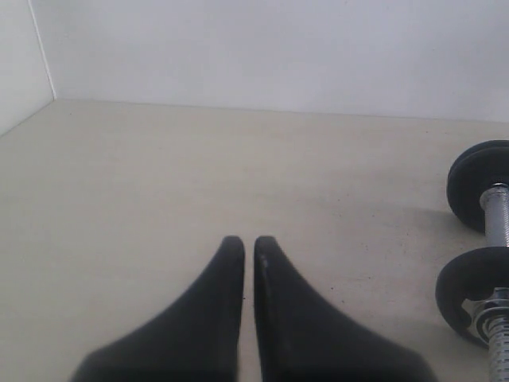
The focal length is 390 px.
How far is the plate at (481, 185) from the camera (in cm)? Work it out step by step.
True size: about 8.7 cm
Edge pixels: (477, 144), (477, 231)
Apparent size = 231 - 144 = 87 px
Depth = focal length * true size / apparent size = 390 * 8.7 / 87 = 39.0 cm
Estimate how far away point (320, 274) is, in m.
0.35
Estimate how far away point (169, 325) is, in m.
0.07
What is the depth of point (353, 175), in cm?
48.8
